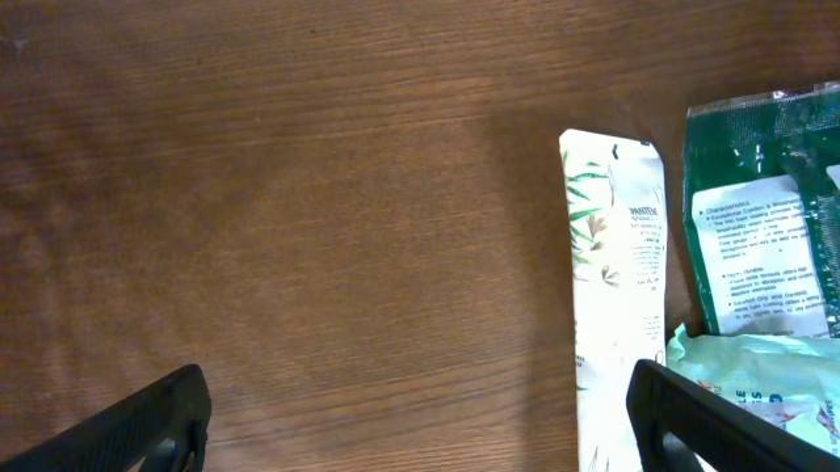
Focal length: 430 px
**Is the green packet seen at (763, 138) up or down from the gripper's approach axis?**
up

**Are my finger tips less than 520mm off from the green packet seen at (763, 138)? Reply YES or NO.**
YES

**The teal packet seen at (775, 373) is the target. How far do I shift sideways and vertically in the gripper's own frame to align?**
168mm to the right, 73mm down

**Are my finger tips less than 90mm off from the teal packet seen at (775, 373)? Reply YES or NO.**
NO

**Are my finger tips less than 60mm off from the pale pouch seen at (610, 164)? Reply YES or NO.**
NO

